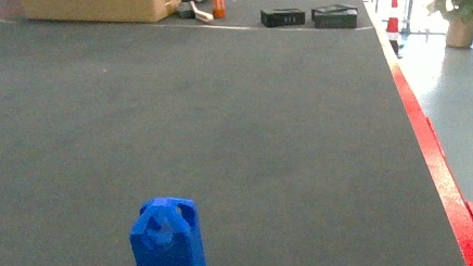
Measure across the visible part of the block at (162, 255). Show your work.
Physical size ≈ 5.3 cm
Opposite edges: (135, 260), (202, 248)
Apparent size = √((202 - 135)² + (260 - 248)²) = 68 px
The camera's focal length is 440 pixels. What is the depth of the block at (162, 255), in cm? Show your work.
Depth = focal length · physical size / apparent size = 440 · 5.3 / 68 = 34.3 cm
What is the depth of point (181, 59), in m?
1.061
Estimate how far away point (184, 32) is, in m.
1.339
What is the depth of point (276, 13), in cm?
139.4
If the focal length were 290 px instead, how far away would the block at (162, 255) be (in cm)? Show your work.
Depth = focal length · physical size / apparent size = 290 · 5.3 / 68 = 22.6 cm
